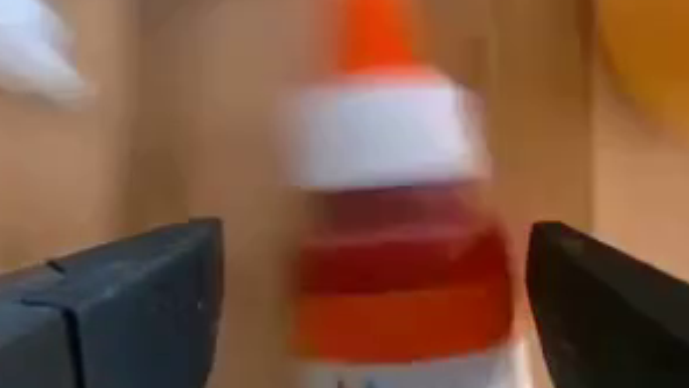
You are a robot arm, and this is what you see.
From the camera's viewpoint, the closer of the point at (x=103, y=363) and the orange-capped dropper bottle at (x=392, y=286) is the point at (x=103, y=363).
Looking through the camera, the point at (x=54, y=133) is about 12.0 centimeters away.
In this image, the depth of the point at (x=229, y=54) is roughly 12.6 centimeters.
In terms of distance to the camera, between the point at (x=578, y=36) and the point at (x=26, y=231) the larger belongs to the point at (x=578, y=36).
